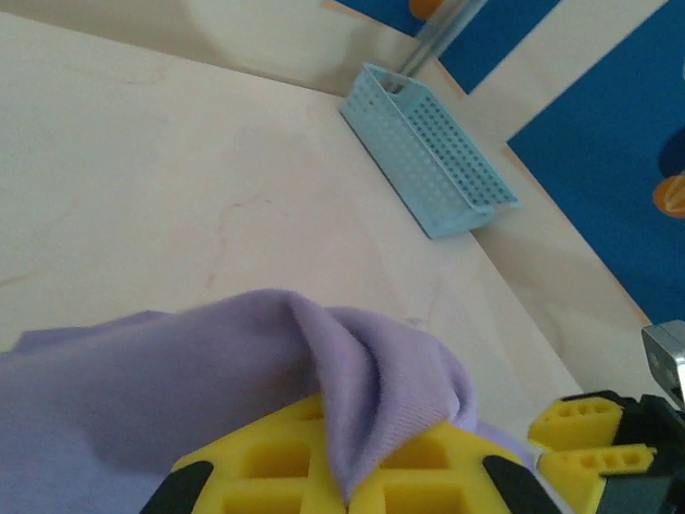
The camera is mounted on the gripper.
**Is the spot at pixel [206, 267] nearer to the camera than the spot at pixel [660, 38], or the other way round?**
the spot at pixel [206, 267]

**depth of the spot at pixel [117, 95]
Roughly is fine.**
0.41 metres

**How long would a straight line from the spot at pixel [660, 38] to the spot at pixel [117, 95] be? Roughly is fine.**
0.70 metres

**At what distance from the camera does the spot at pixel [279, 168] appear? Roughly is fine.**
0.50 metres

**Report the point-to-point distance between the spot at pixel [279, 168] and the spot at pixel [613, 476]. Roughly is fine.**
0.42 metres

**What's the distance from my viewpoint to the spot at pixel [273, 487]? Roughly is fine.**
0.06 metres

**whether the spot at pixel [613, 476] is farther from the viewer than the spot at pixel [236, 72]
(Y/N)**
N

